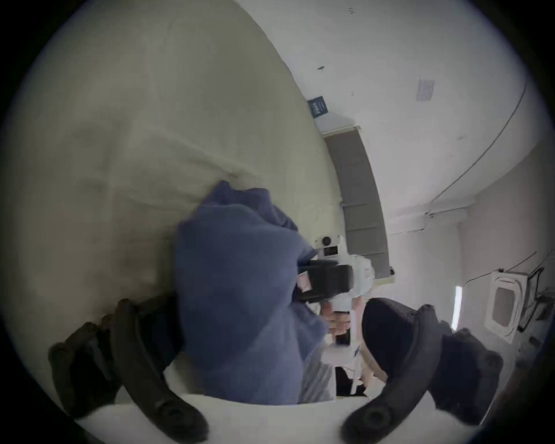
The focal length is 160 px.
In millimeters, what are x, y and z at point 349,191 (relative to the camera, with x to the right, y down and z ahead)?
(479, -209, 1029)

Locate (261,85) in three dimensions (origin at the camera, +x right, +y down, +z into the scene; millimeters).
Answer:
(-27, -230, 212)

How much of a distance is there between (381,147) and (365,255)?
1231mm

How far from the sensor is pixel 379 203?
0.94 metres

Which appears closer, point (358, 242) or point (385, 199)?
point (358, 242)

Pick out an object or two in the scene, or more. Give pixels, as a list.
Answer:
- shirt (234, 284)

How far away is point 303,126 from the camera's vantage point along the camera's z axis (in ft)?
1.51

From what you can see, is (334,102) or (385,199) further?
(385,199)

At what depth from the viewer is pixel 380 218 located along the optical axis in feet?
3.01

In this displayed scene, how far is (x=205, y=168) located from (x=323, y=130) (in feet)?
4.62

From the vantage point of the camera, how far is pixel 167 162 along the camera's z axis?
73 millimetres

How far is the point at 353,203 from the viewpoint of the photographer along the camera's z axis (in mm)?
1001

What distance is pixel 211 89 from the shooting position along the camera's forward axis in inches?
4.17

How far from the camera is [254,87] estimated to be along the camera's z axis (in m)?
0.19

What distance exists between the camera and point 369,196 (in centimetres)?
96.7

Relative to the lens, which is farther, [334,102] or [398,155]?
[398,155]

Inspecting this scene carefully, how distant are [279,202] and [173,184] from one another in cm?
14.3

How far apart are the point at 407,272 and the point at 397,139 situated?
2653mm
